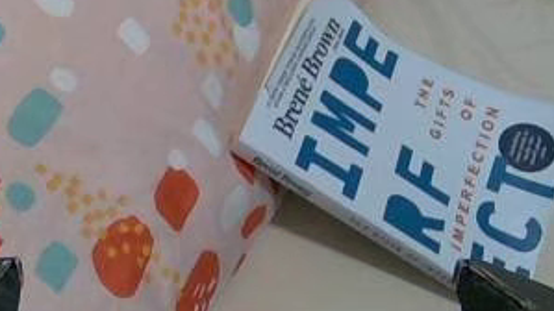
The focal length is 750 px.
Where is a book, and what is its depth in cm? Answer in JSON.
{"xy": [410, 145], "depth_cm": 46.9}
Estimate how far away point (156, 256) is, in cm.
35.0
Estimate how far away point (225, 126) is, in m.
0.411
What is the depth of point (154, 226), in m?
0.353
